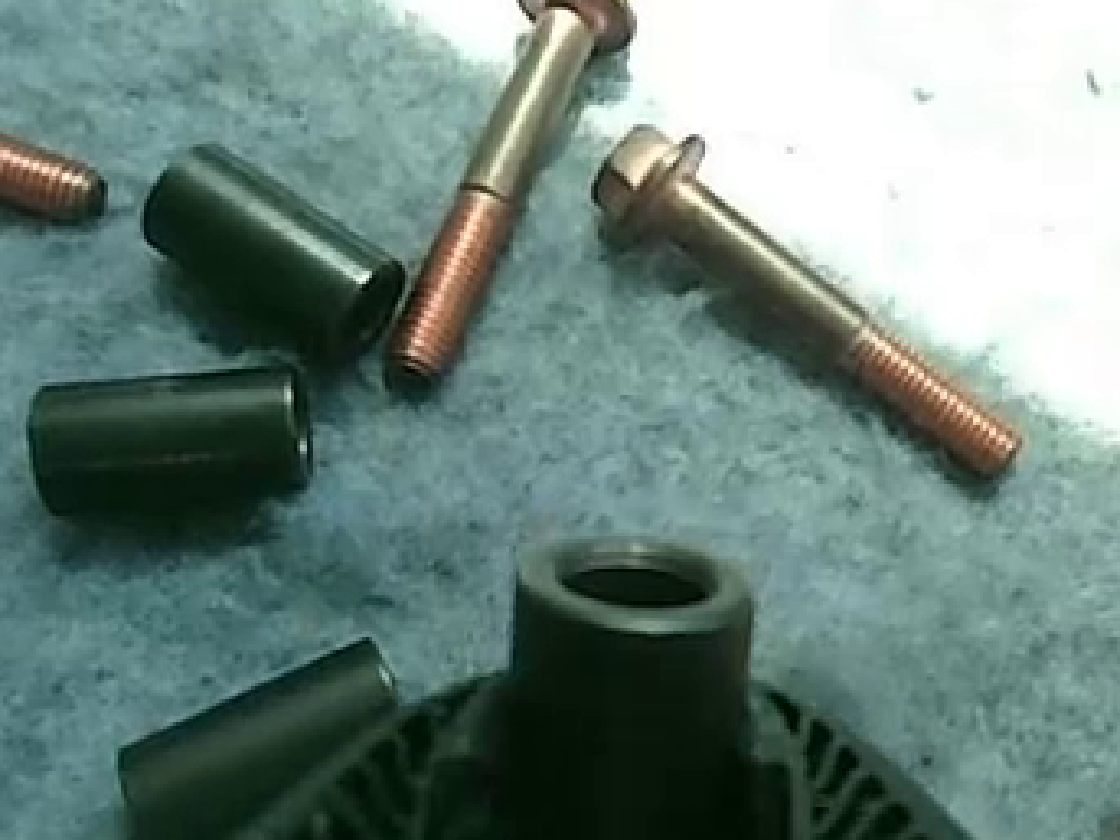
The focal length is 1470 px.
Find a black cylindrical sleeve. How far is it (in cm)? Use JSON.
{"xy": [631, 638], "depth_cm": 11.2}
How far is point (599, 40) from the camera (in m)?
0.235
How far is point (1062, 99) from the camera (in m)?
0.250
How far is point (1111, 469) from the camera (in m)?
0.224
